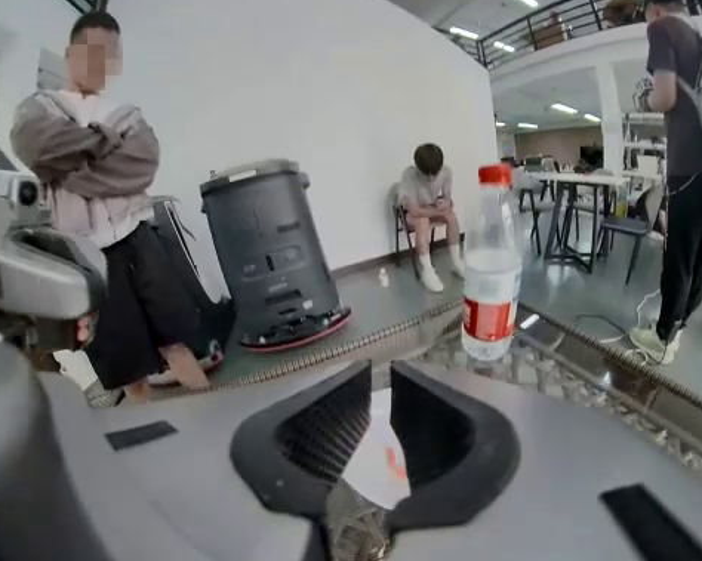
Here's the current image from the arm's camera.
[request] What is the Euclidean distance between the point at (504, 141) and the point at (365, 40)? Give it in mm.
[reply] 6577
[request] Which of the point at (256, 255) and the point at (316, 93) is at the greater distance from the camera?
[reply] point at (316, 93)
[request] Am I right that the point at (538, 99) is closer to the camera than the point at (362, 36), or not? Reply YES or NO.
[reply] NO
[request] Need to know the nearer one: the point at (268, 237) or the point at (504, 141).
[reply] point at (268, 237)
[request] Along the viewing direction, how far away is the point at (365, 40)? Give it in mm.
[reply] 1197
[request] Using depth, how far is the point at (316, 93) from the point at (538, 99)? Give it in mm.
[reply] 5254
